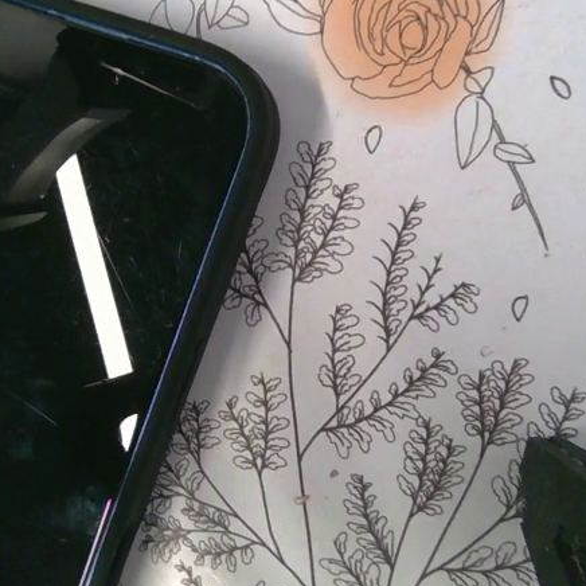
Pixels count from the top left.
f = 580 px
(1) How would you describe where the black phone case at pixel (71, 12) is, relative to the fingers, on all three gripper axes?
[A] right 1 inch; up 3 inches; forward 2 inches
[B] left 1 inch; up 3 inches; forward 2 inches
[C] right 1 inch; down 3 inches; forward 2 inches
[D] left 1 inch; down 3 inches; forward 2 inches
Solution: [B]
